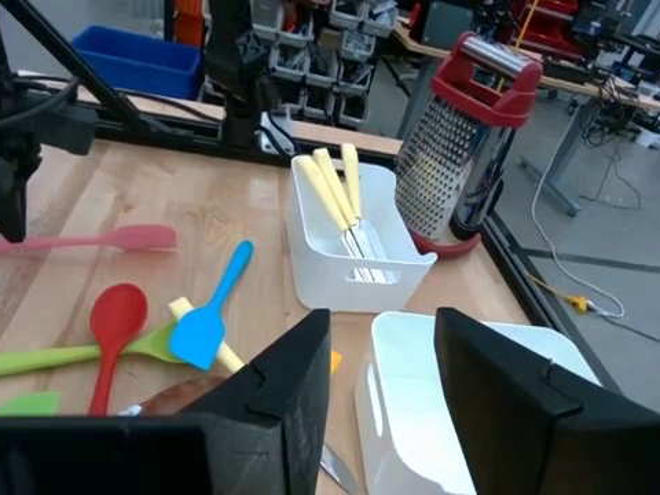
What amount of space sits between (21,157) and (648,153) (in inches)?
233.38

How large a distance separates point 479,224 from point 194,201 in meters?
0.38

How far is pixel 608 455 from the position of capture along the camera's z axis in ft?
0.15

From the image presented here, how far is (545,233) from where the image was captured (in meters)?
2.72

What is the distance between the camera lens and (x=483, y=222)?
2.022 ft

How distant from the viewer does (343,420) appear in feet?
1.23

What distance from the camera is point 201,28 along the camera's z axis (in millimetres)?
2405

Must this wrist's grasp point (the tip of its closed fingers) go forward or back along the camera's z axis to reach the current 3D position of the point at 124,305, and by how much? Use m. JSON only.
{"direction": "forward", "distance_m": 0.269}

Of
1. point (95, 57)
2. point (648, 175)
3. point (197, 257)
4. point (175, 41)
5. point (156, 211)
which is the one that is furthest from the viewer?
point (648, 175)

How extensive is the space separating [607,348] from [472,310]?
1.85 meters

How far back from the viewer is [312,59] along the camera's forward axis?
2287mm

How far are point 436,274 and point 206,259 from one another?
284 mm

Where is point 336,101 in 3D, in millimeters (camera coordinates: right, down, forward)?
(35, -799, 2424)

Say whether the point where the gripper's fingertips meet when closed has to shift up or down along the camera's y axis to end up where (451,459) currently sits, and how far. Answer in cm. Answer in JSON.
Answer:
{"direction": "down", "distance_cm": 15.8}

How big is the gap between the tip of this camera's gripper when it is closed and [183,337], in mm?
286

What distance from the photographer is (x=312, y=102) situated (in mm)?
2415

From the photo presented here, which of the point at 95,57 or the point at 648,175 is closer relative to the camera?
the point at 95,57

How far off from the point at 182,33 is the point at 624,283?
287.4cm

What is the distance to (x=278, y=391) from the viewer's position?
0.06m

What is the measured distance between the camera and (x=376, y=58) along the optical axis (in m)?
2.30

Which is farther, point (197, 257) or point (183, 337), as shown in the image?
point (197, 257)

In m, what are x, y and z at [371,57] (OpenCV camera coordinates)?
(0.215, -0.971, 2.257)

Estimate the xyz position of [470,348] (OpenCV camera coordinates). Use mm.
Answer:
(26, 19, 82)

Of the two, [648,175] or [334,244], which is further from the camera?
[648,175]

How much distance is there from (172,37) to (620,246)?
10.002 ft

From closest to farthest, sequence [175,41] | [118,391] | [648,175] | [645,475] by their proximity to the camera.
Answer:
[645,475] < [118,391] < [175,41] < [648,175]

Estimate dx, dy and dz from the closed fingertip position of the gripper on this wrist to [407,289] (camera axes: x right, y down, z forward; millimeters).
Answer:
(69, 25, 354)
